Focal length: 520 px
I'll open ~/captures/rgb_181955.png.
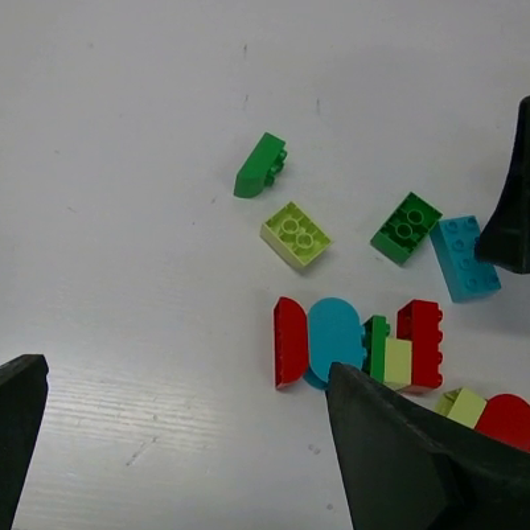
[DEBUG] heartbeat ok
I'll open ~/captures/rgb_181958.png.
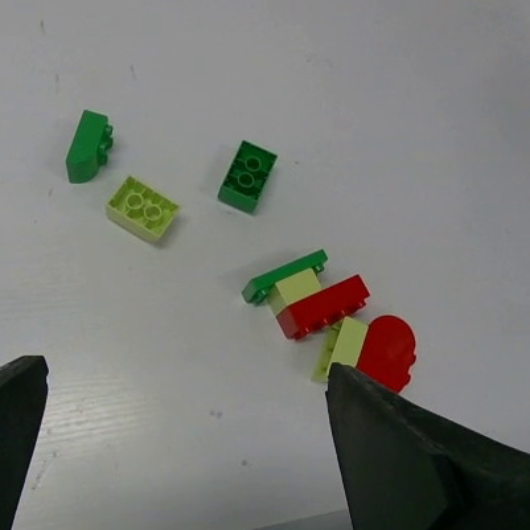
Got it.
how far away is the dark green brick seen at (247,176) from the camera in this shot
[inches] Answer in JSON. {"estimate_in": 16.1}
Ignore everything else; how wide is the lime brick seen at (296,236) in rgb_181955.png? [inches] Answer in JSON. {"estimate_in": 1.9}
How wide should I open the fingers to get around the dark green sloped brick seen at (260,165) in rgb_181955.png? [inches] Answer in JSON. {"estimate_in": 1.0}
